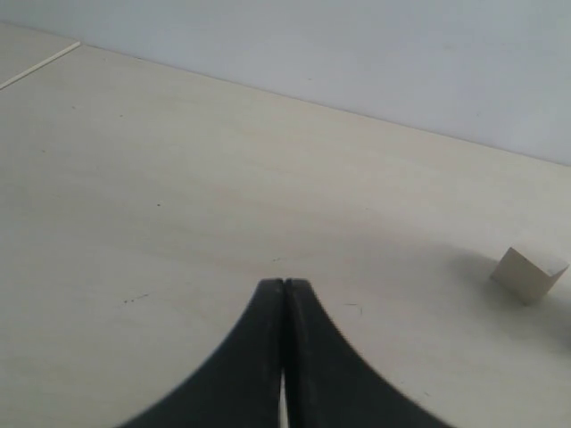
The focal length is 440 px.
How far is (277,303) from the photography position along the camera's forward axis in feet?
0.327

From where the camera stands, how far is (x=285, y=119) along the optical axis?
61.1 centimetres

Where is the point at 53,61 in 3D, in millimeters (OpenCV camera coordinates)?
(-321, -185, 620)

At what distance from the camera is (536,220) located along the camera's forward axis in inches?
20.50

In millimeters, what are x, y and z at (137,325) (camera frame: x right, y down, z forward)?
(-102, 92, 309)

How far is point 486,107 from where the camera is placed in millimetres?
633

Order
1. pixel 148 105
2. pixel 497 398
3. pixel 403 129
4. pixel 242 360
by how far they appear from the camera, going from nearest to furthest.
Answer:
pixel 242 360, pixel 497 398, pixel 148 105, pixel 403 129

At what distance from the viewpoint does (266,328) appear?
0.089 metres

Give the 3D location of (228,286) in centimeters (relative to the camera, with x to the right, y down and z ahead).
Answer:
(-4.4, 7.4, 35.2)

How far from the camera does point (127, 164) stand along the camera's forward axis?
18.05 inches

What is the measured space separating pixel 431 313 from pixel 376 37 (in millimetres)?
389

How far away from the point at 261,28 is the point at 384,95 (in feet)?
0.666

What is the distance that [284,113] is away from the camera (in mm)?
626

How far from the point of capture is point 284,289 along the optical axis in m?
0.109

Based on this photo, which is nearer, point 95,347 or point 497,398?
point 95,347

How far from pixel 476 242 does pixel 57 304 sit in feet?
1.287

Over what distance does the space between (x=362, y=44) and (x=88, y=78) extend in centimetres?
37.6

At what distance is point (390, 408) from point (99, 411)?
0.822 feet

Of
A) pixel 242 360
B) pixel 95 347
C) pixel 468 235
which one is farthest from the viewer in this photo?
pixel 468 235

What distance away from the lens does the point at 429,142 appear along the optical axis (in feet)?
2.101

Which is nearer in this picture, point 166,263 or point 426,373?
point 426,373

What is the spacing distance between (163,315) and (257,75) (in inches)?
17.34

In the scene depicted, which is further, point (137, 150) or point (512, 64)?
point (512, 64)
